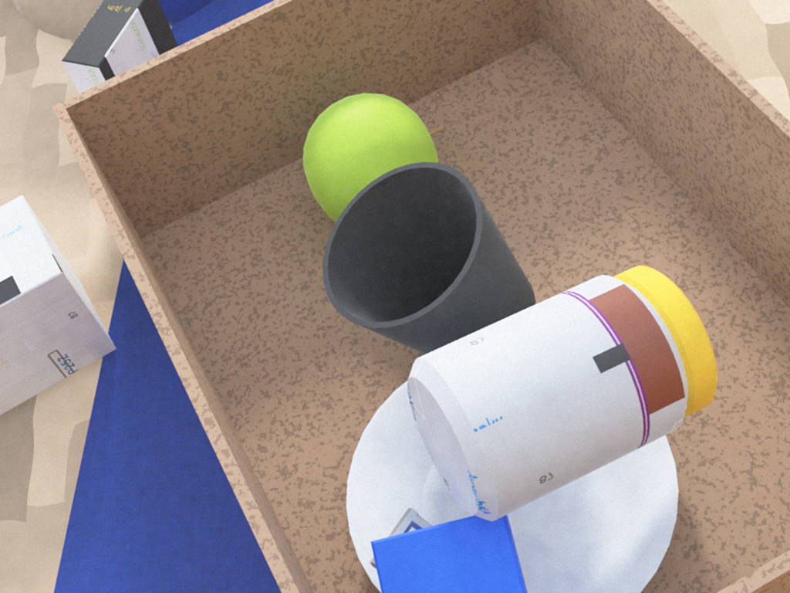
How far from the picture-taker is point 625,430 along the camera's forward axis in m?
0.476

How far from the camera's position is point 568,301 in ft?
1.611

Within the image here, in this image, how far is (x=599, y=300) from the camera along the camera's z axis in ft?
1.595

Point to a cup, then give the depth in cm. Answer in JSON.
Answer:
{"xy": [420, 259], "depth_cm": 60.2}

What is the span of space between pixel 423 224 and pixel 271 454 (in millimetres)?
148

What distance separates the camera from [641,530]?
543 millimetres

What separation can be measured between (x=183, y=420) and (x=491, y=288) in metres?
0.205

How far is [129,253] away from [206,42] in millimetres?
142

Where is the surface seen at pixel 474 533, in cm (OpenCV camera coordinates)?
(3.4, 10.2, 49.8)

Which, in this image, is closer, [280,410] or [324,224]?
[280,410]

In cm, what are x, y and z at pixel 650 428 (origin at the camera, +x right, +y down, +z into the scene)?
(10.7, 5.5, 48.4)

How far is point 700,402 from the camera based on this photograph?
495mm

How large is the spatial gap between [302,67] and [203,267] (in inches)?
5.21

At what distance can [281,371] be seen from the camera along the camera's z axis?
64.4 cm

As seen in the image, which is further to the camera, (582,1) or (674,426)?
(582,1)

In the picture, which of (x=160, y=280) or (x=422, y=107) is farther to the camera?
(x=422, y=107)

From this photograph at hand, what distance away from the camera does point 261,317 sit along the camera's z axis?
2.185 ft

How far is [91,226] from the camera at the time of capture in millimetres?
732
